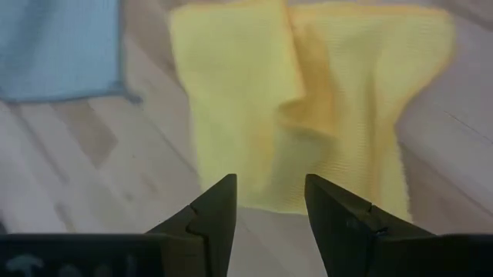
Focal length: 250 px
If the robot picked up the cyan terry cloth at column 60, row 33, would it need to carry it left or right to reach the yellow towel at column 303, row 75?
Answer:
right
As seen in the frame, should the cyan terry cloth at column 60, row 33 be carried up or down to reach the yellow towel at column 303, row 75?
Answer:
down
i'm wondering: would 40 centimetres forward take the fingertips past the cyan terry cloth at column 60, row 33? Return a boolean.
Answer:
true
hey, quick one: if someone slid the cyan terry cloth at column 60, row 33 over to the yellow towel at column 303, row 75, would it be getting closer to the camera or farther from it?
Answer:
closer
